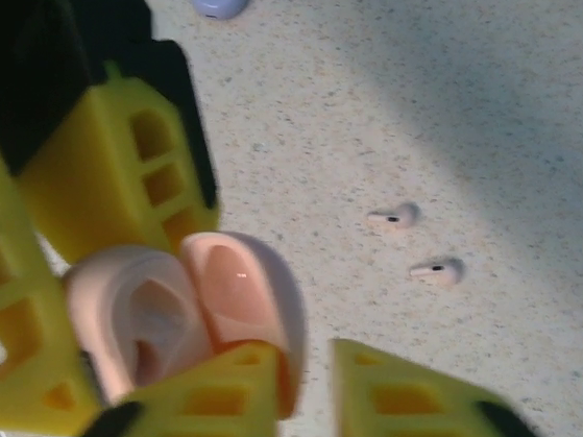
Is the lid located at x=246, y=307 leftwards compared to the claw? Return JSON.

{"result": true}

